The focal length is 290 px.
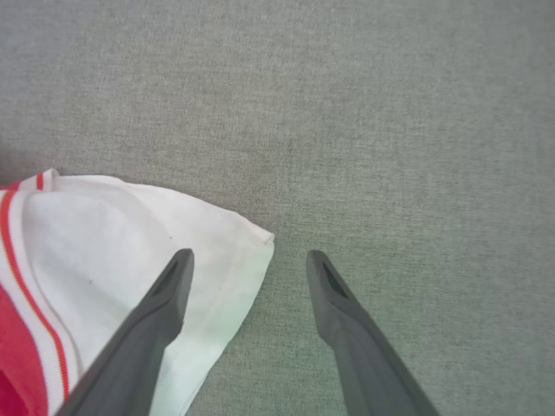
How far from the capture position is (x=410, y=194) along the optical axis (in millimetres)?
151

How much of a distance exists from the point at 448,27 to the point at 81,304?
23.7cm

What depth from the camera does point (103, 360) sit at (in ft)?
0.185

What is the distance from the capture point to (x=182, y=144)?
0.144 meters

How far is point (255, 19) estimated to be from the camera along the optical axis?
160 millimetres

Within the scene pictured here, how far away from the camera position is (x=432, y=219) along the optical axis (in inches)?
5.92

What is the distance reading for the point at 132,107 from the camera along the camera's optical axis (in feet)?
0.475

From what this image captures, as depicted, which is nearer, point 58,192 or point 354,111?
point 58,192

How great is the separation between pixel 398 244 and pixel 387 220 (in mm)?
13

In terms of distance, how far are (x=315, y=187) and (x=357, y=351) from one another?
89mm

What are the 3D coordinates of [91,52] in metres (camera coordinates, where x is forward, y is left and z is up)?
(0.148, 0.105, 0.088)

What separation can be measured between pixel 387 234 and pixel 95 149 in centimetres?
15.6

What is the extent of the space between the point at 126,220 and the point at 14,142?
86mm

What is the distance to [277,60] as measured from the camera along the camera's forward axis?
15.6 cm

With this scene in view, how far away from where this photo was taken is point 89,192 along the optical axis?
12.2 centimetres

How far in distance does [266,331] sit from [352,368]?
7.5 centimetres

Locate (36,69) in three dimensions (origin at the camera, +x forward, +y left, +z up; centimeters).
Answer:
(14.4, 13.6, 7.9)

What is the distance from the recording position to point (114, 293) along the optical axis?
0.116 m

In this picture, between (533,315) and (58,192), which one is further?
(533,315)

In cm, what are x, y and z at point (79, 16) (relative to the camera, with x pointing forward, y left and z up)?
(15.2, 11.6, 11.3)
